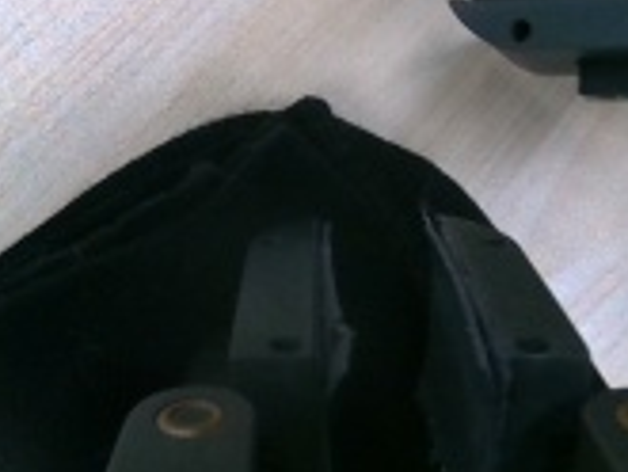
Q: Distance of the spot near [119, 295] from the lens in inches? Format: JSON
A: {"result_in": 3.7}
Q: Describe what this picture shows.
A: A close view of dark gripper fingers in front of a large black, soft-looking item with a peaked top, on a pale wood-grain surface, with part of a dark blue-grey object at the top right.
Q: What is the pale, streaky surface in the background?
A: A wood-grain tabletop
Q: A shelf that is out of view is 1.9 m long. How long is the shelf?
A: The shelf is 1.9 m long.
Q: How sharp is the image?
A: The image is blurry and low in resolution, with little detail in the dark areas.
